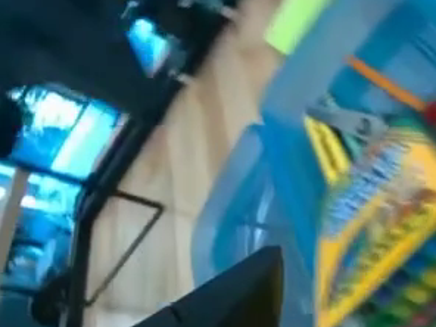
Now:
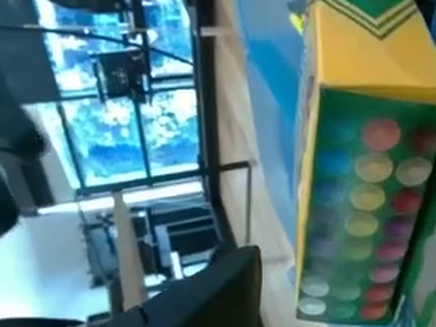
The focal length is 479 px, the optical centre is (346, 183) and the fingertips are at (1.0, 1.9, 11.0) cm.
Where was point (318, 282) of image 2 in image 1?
[358, 321]
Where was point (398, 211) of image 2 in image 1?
out of view
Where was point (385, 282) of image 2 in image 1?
out of view
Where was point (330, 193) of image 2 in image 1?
[415, 264]
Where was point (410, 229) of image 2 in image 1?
out of view
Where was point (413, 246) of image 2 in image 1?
[435, 322]
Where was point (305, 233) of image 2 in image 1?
[376, 283]
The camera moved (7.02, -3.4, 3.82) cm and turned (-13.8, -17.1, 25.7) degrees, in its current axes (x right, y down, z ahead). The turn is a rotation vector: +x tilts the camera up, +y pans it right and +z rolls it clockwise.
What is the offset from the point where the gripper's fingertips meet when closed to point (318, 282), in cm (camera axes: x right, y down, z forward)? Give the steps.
In image 1: (358, 321)
Lens distortion: small
Without the rotation = (358, 321) rotated by (13.8, 17.1, -25.7) degrees = (535, 158)
Parallax in x = 535 - 318 = 217 px
Pixels from centre = 535 - 346 = 189 px
Depth = (focal length · move right - pixels from centre · move ahead) / parallax = (479 · 7.02 - 189 · 3.82) / 217 = (3362.58 - 721.98) / 217 = 2640.6 / 217 = 12.2 cm
Right of the camera = (x - centre x) · depth / focal length = (318 - 346) · 12.2 / 479 = -0.7 cm
Down from the camera = (y - centre y) · depth / focal length = (282 - 183) · 12.2 / 479 = 2.5 cm
Offset = (right, down, depth) - fingertips = (-0.7, 2.5, 12.2) - (1.0, 1.9, 11.0) = (-1.7, 0.6, 1.2) cm
Between the fingers? maybe
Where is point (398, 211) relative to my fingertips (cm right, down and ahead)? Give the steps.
In image 1: out of view, so can't triangulate
Depth by eye ≈ 10.6 cm
Right of the camera = (x - centre x) · depth / focal length = (398 - 346) · 10.6 / 479 = 1.2 cm
Down from the camera = (y - centre y) · depth / focal length = (211 - 183) · 10.6 / 479 = 0.6 cm
Offset = (right, down, depth) - fingertips = (1.2, 0.6, 10.6) - (1.0, 1.9, 11.0) = (0.2, -1.3, -0.4) cm
Between the fingers? maybe
